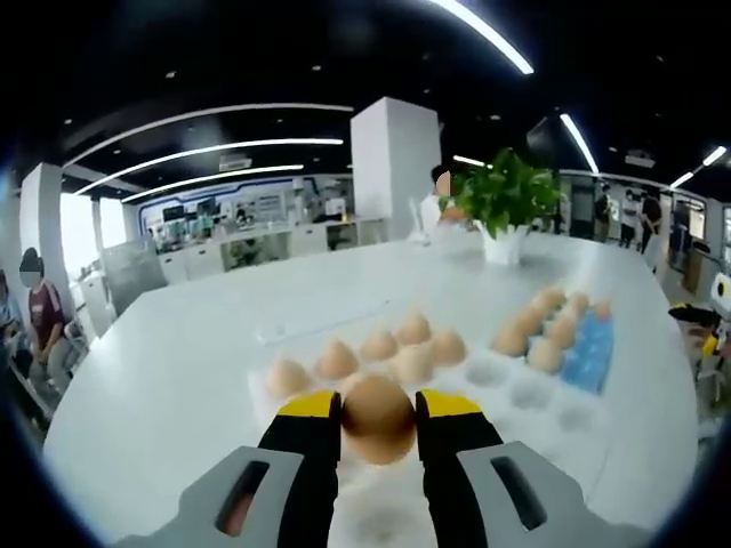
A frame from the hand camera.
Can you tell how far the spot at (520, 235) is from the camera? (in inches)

25.1 inches

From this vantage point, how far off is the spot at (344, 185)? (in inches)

222.7 inches

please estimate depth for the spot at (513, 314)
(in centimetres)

37.2 centimetres

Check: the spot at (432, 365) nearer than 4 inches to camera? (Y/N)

N

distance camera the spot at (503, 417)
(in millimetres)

150 millimetres

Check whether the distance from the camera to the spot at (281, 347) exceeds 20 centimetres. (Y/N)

Y

